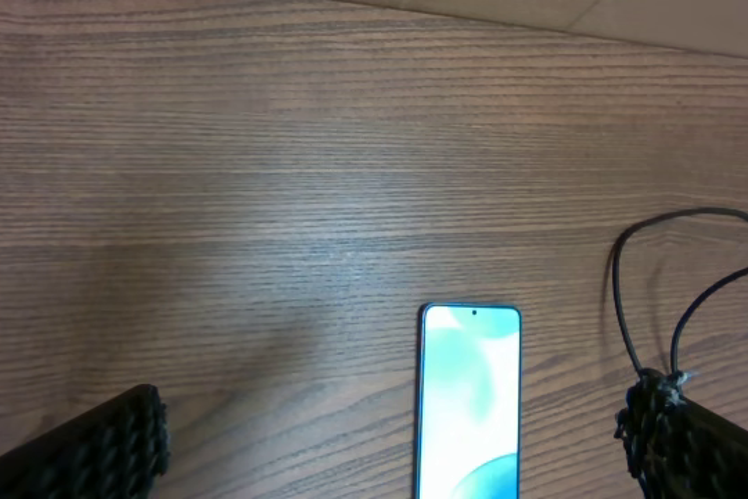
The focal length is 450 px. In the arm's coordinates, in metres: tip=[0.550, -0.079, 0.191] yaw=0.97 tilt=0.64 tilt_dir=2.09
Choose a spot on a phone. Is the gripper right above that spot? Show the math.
Phone: at (471, 333)
Spot straight below the gripper: (282, 336)
Gap right in the image ≈ 0.125 m
Gap up in the image ≈ 0.001 m
Image right, in the arm's axes = (cos(yaw), sin(yaw)) = (cos(0.97), sin(0.97)) = (0.565, 0.825)
Image up, in the arm's axes = (-sin(yaw), cos(yaw)) = (-0.825, 0.565)
Move = gap right × image right + gap up × image up = 0.125 × (0.565, 0.825) + 0.001 × (-0.825, 0.565) = (0.070, 0.104) m
Goal = tip + move = (0.550, -0.079) + (0.070, 0.104) = (0.620, 0.025) m
Distance to move = √(0.070² + 0.104²) = 0.125 m
Lined up (within 0.02 m)? 0.125 ≥ 0.02, so no
